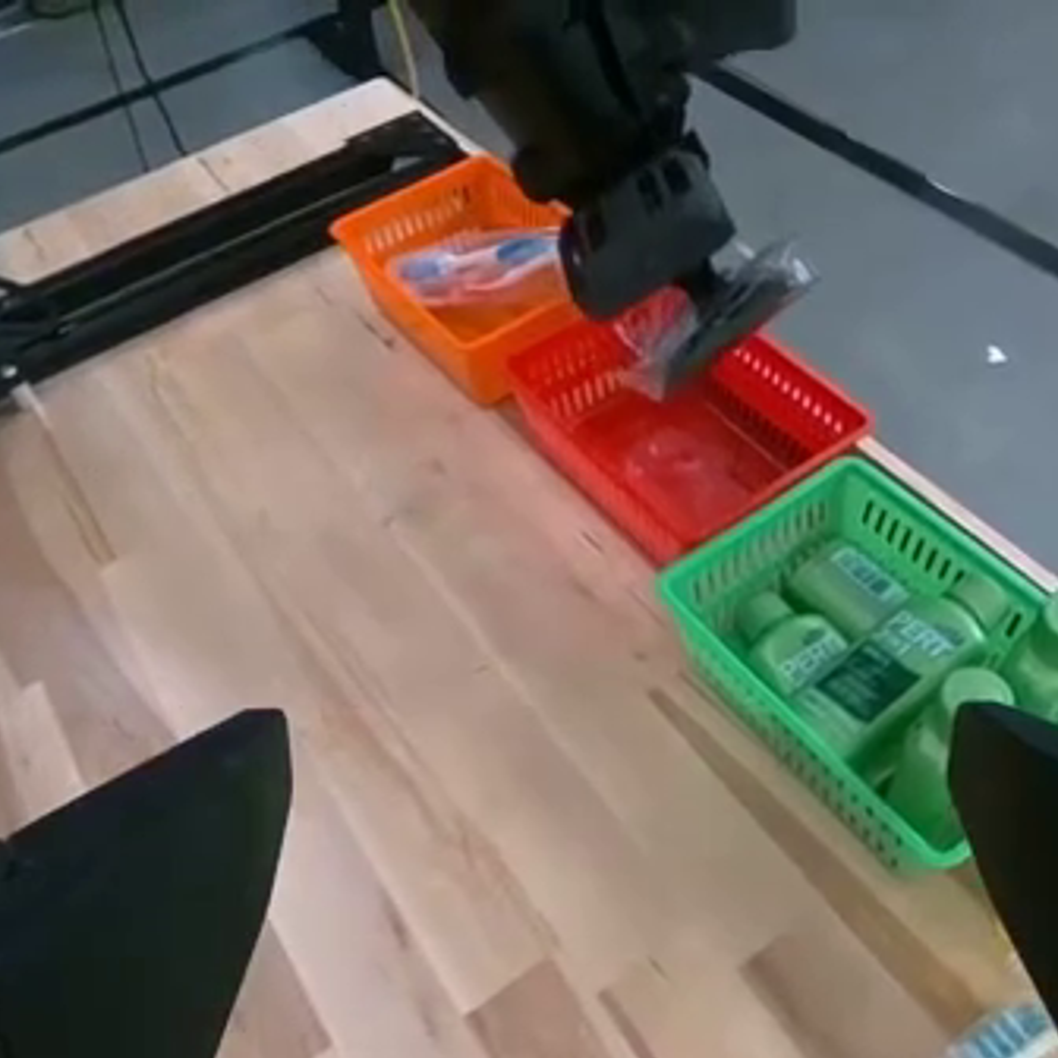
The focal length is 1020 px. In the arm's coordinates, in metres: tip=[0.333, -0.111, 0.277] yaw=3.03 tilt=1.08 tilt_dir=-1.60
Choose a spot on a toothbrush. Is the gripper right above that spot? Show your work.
Toothbrush: at (1009, 1043)
Spot straight below the gripper: below the picture
Offset right in the picture: about 0.104 m
Offset up in the picture: about 0.041 m
Picture right, in the arm's axes = (cos(yaw), sin(yaw)) = (cos(3.03), sin(3.03)) = (-0.994, 0.111)
Picture up, in the arm's axes = (-sin(yaw), cos(yaw)) = (-0.111, -0.994)
Move = offset right * picture right + offset up * picture up = 0.104 * (-0.994, 0.111) + 0.041 * (-0.111, -0.994) = (-0.108, -0.029) m
Target = tip + move = (0.333, -0.111) + (-0.108, -0.029) = (0.225, -0.140) m
Distance to move = sqrt((-0.108)^2 + (-0.029)^2) = 0.112 m
Lined up (within 0.02 m)? 0.112 >= 0.02, so no
